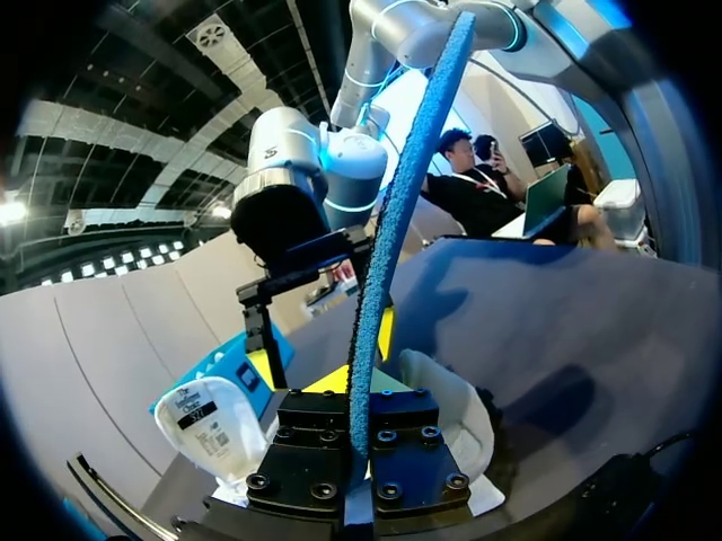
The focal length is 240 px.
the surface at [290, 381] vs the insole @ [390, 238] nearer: the insole @ [390, 238]
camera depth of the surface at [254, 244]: 18 centimetres
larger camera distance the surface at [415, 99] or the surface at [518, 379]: the surface at [415, 99]
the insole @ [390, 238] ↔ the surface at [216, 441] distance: 18 centimetres
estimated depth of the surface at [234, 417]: 14 centimetres
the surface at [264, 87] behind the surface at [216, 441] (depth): 301 centimetres
